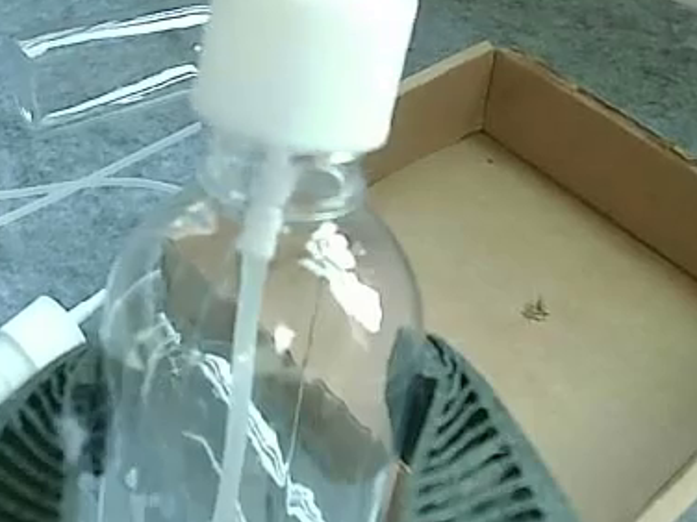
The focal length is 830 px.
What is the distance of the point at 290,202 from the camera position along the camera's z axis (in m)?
0.10

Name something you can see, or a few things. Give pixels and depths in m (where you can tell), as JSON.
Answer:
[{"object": "cardboard box", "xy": [590, 289], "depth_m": 0.301}, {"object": "clear glass bottle", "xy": [256, 310]}]

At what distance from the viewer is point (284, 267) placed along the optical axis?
100 mm

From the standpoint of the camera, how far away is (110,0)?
0.39m

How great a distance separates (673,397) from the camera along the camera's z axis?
0.28m

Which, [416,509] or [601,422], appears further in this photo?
[601,422]

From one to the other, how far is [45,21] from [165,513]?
0.32m

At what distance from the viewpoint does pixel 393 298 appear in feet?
0.36

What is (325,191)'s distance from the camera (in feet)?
0.33

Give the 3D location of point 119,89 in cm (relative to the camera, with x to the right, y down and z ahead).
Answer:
(-9.7, -7.2, 34.3)

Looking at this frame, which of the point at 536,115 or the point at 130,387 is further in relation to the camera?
the point at 536,115

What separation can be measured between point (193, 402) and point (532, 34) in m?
0.34

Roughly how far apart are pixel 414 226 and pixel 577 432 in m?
0.09

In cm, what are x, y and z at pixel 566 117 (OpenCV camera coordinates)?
(8.0, -5.3, 31.5)

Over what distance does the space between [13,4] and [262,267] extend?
33.6 cm

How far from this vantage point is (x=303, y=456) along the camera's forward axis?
0.11 metres

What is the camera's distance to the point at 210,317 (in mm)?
101

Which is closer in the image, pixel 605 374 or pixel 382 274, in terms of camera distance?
pixel 382 274
